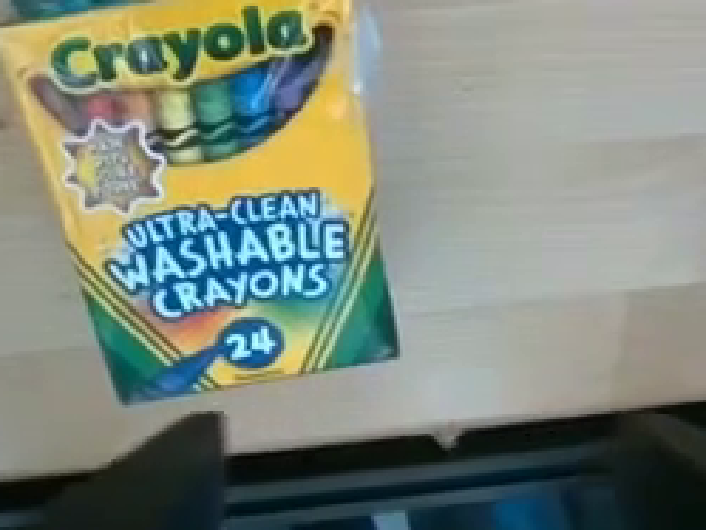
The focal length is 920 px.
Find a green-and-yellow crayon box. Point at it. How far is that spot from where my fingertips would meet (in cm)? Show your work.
Where the fingertips would meet: pixel (408, 459), depth ~ 11.0 cm
Green-and-yellow crayon box: pixel (199, 126), depth ~ 18.9 cm
Forward = object depth - fingertip depth = 18.9 - 11.0 = 7.9 cm
Right of the fingertips ~ -3.5 cm
Down from the fingertips ~ -5.5 cm
Straight-line distance = sqrt(forward**2 + right**2 + down**2) = sqrt(7.9**2 + (-3.5)**2 + (-5.5)**2) = 10.2 cm
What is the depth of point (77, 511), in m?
0.08
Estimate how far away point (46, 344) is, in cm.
25.2
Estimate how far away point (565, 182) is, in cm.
24.5
